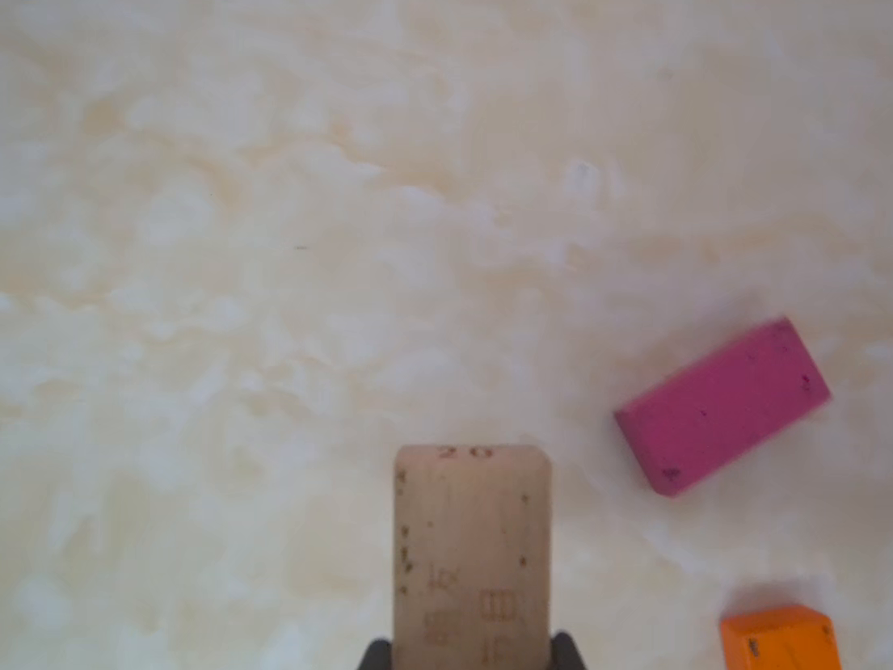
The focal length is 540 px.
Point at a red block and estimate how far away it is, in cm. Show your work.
Location: (754, 385)
Edges: (637, 458), (808, 354)
Size in the image = sqrt((808 - 637)^2 + (458 - 354)^2) = 200 px
Actual size ≈ 6.3 cm
Depth = focal length * actual size / size in the image = 540 * 6.3 / 200 = 17.0 cm
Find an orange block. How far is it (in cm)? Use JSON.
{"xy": [781, 647], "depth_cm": 16.3}
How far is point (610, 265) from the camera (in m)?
0.190
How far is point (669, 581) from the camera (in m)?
0.178
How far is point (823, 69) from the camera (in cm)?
20.1
